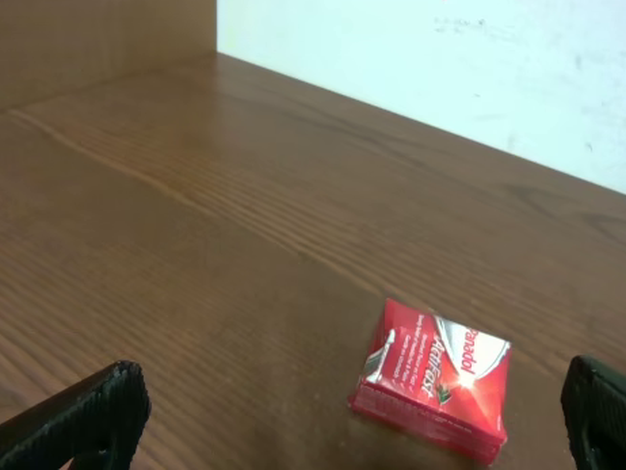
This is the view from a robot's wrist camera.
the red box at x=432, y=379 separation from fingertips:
0.17 m
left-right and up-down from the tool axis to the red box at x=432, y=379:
0.05 m right / 0.12 m down
